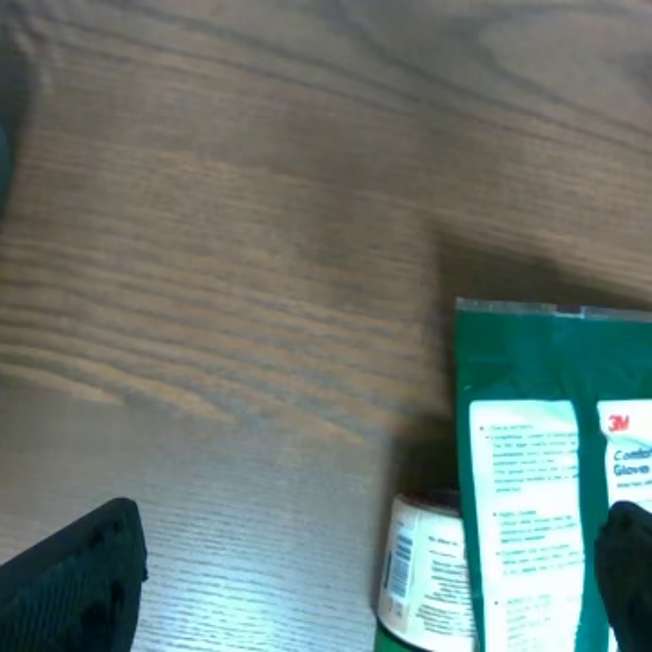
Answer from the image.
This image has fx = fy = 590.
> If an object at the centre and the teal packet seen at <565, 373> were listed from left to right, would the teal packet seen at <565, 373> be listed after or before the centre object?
after
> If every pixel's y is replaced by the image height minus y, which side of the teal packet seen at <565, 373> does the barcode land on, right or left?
left
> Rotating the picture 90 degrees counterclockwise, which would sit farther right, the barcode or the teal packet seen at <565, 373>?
the barcode
